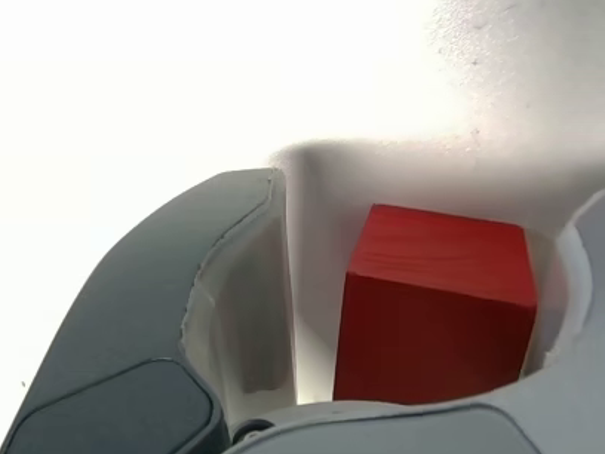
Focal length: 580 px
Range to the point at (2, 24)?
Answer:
~16.5 cm
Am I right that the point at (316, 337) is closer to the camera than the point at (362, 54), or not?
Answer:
No
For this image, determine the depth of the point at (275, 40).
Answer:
~14.7 cm
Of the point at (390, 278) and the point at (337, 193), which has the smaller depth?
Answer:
The point at (390, 278)
